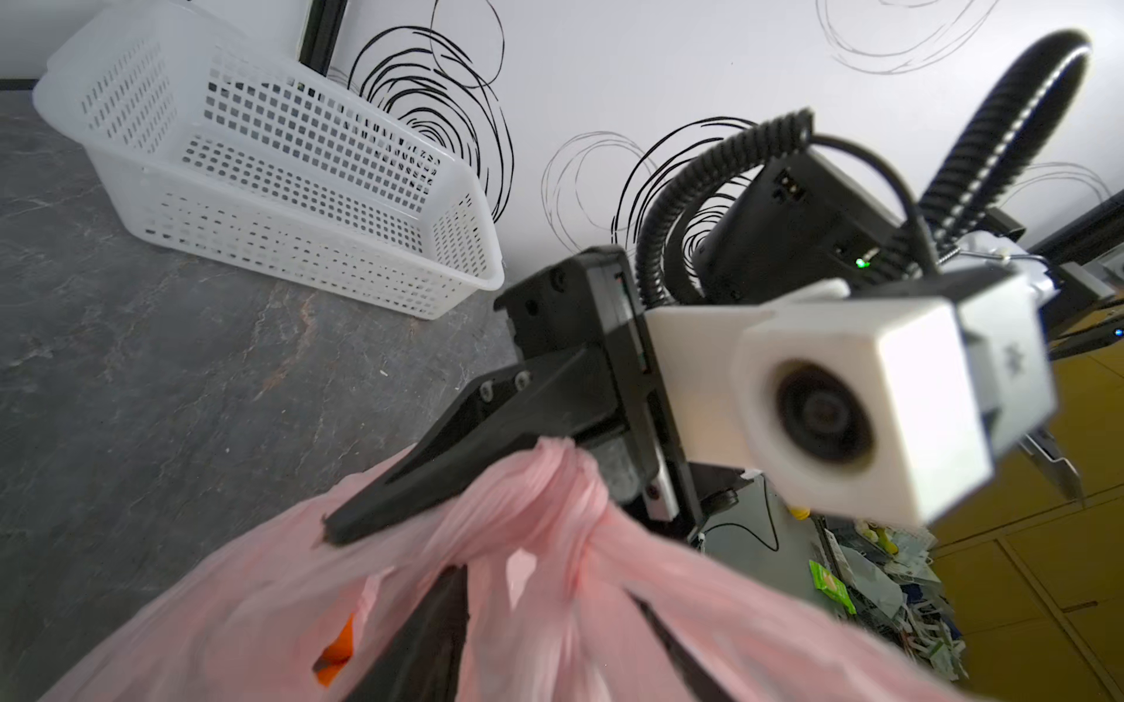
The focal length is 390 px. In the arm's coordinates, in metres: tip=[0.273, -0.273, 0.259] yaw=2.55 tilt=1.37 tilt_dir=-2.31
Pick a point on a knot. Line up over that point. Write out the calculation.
Knot: at (547, 486)
Where the gripper would land: below the image
Gap right in the image: about -0.011 m
Gap up in the image: about 0.013 m
Image right, in the arm's axes = (cos(yaw), sin(yaw)) = (cos(2.55), sin(2.55)) = (-0.830, 0.558)
Image up, in the arm's axes = (-sin(yaw), cos(yaw)) = (-0.558, -0.830)
Move = gap right * image right + gap up * image up = -0.011 * (-0.830, 0.558) + 0.013 * (-0.558, -0.830) = (0.002, -0.017) m
New position = tip + move = (0.273, -0.273) + (0.002, -0.017) = (0.275, -0.290) m
Distance to move = sqrt(0.002^2 + (-0.017)^2) = 0.017 m
Lined up before the move (within 0.02 m)? 0.017 < 0.02, so yes
